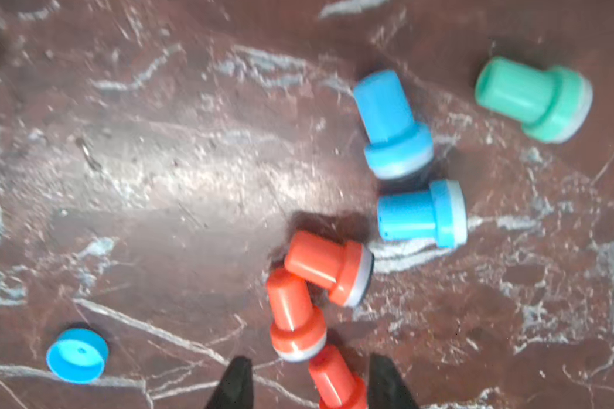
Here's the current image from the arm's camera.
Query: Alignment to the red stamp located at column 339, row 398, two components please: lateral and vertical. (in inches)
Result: Right by 0.6 in / down by 4.1 in.
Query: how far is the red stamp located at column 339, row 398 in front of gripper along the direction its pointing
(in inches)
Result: 2.5 in.
